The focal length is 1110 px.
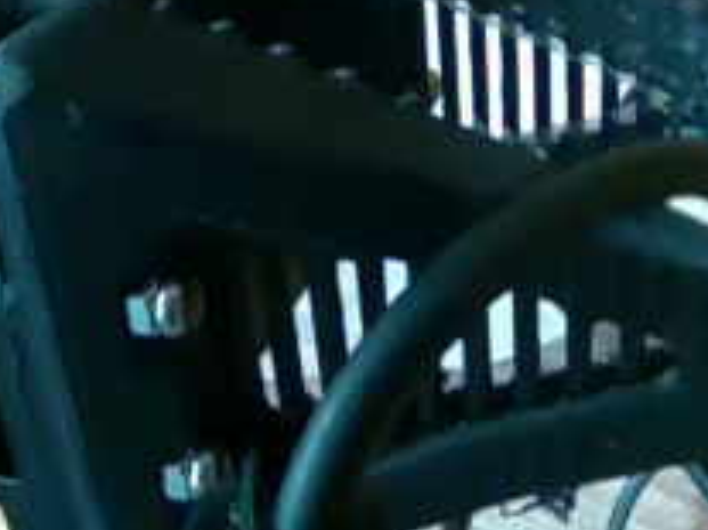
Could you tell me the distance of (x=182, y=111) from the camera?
9.5cm

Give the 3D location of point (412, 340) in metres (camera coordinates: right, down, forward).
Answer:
(0.004, 0.006, 0.090)

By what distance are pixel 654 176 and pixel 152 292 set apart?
0.048 metres

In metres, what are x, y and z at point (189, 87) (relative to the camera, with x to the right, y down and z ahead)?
(-0.015, -0.016, 0.097)

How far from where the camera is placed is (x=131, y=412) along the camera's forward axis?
0.363 feet

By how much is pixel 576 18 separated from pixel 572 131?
0.016m

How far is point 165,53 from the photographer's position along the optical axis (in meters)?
0.099

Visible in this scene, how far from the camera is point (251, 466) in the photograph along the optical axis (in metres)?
0.116

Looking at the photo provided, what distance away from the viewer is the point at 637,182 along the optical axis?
3.97 inches

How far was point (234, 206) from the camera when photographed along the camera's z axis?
0.099 m

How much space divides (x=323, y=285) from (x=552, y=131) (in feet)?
0.175

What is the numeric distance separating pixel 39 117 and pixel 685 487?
35.3cm

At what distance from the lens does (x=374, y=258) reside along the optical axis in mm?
102

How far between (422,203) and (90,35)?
3.3cm

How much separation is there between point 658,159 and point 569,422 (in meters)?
0.026

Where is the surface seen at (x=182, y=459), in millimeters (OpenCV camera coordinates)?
(-18, 20, 117)

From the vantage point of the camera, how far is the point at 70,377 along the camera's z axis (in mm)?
105

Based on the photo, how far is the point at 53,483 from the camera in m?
0.114
